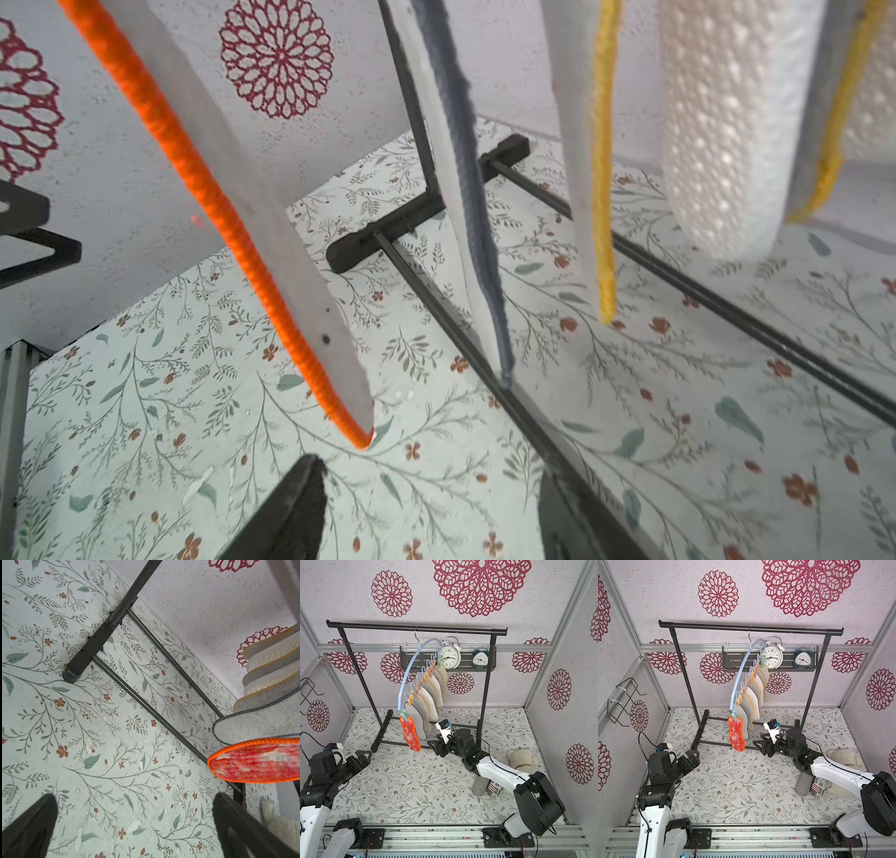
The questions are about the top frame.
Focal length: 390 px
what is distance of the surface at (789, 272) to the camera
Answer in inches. 14.1
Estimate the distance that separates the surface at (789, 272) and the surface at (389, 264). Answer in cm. 39.0
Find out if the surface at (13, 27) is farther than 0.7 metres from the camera No.
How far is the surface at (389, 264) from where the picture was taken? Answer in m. 0.465
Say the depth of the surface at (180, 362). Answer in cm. 42.4
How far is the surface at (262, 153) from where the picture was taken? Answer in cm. 61.4
